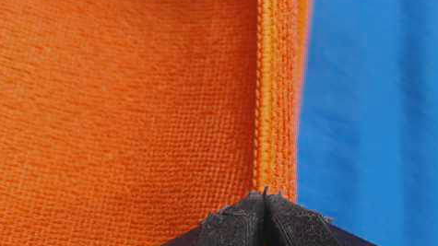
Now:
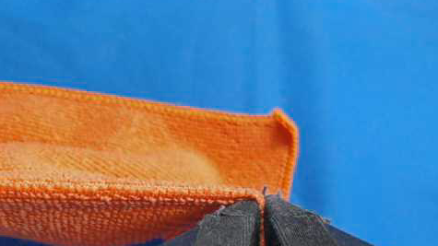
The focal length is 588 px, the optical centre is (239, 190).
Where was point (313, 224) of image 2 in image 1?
on the gripper
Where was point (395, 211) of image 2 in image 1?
out of view
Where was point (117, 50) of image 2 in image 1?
out of view
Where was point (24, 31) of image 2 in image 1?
out of view
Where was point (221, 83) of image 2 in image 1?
out of view
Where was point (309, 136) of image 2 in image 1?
out of view
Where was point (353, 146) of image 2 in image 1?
out of view
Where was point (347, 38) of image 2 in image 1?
out of view
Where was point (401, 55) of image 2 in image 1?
out of view
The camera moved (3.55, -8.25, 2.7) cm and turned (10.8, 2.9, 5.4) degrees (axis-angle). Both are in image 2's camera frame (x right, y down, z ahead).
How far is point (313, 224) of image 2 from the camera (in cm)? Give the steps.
Same point in image 1: it moves with the camera, so can't triangulate
Estimated depth ≈ 11.8 cm
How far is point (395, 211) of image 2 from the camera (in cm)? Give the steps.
Same point in image 1: out of view, so can't triangulate
Estimated depth ≈ 25.3 cm
